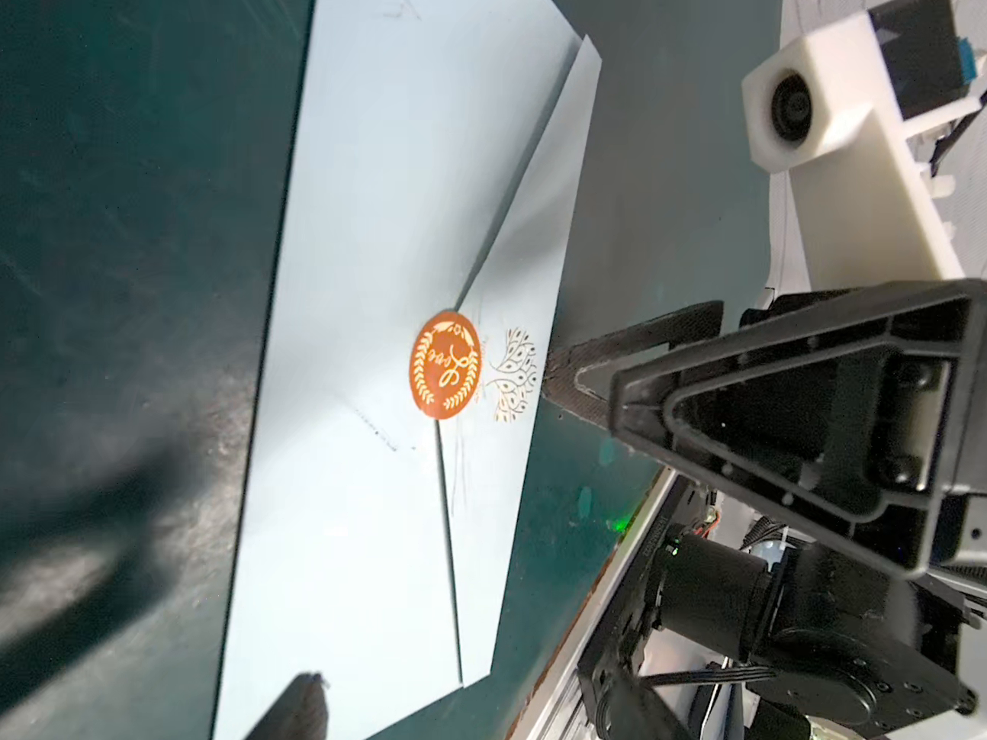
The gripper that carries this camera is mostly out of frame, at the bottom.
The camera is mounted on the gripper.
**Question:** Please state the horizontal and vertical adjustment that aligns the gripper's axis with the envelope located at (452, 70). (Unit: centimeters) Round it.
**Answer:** It's 1 cm left and 10 cm up.

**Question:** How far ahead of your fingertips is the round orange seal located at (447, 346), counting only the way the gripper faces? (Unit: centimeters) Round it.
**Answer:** About 9 cm.

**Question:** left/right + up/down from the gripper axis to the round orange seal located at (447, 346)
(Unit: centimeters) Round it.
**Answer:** Move 1 cm left and 3 cm up.

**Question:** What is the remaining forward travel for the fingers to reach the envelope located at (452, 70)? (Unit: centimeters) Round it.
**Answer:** 10 cm from the fingertips.

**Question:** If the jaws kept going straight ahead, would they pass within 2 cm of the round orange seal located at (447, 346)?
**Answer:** no

